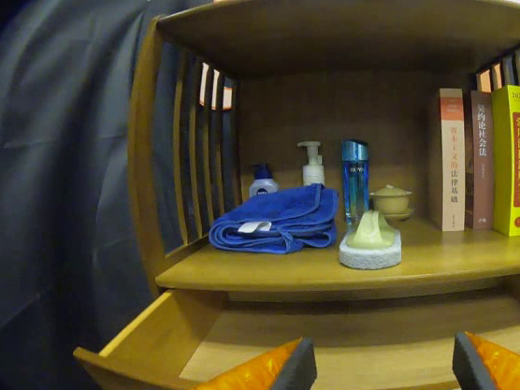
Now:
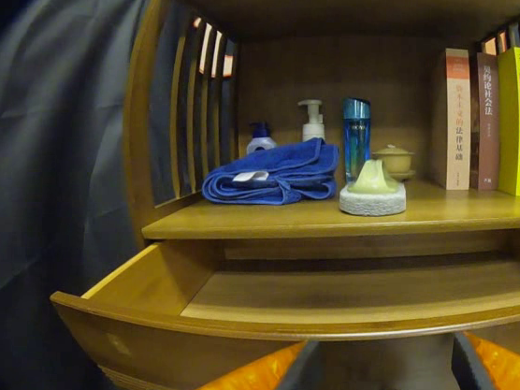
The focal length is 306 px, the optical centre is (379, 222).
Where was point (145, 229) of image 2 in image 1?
[158, 278]
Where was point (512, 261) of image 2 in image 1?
[508, 297]
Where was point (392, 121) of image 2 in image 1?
[390, 158]
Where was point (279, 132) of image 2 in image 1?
[280, 172]
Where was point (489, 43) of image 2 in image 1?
[484, 76]
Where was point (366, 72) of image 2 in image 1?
[363, 108]
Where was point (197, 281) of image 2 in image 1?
[208, 320]
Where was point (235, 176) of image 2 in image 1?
[240, 226]
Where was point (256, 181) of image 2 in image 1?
[260, 232]
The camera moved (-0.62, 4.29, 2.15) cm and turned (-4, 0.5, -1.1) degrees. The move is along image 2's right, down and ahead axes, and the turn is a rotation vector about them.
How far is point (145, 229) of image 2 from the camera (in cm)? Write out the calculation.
Same point in image 1: (158, 278)
Lens distortion: too large to triangulate
Estimated depth ~ 27.1 cm
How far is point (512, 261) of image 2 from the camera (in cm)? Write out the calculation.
Same point in image 1: (508, 297)
Lens distortion: too large to triangulate
Estimated depth ~ 45.8 cm
